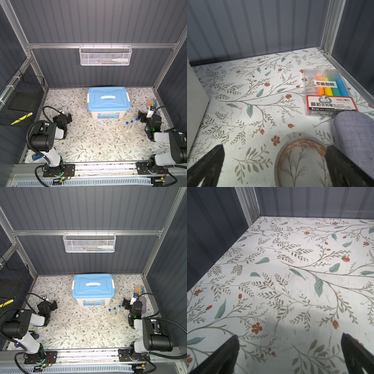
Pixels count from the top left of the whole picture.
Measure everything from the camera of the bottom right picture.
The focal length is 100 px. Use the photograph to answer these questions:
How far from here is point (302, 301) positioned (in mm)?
161

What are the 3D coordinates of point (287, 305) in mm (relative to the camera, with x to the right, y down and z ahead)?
(11, 36, 161)

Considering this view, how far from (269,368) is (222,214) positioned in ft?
1.225

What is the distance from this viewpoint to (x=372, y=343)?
11.2cm

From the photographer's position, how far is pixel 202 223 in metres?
0.278

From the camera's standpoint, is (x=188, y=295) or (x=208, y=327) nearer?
(x=208, y=327)

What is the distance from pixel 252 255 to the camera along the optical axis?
0.824 feet

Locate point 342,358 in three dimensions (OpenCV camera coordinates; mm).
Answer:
(69, 81, 110)

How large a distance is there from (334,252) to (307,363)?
0.196 metres

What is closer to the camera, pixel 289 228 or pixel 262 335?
pixel 262 335

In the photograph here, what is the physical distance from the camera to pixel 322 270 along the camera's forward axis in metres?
0.191

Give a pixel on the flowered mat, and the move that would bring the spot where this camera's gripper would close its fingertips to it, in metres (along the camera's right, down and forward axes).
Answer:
[302, 268], offset (0.035, -0.073, 0.109)

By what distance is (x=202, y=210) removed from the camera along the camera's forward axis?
0.895 feet

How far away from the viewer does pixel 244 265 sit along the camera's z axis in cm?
23.5

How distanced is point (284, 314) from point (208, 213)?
1.020 feet

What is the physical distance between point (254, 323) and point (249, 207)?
1.332 ft

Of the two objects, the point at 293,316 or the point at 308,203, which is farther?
the point at 308,203

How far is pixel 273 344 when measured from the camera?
0.133 metres
